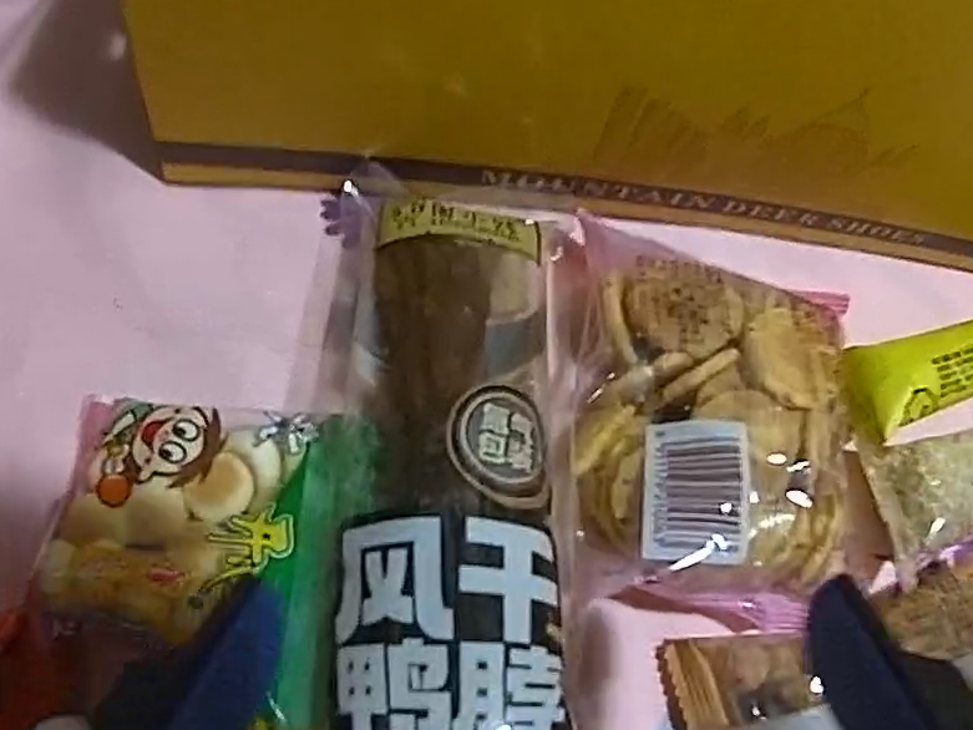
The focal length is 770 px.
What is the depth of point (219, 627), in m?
0.087
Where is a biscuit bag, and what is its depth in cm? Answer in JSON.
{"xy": [711, 422], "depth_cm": 16.2}
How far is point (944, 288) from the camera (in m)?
0.238
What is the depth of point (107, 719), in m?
0.070
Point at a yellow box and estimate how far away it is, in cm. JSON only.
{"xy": [870, 18], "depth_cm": 14.3}
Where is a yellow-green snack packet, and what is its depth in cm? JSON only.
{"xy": [905, 378], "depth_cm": 18.7}
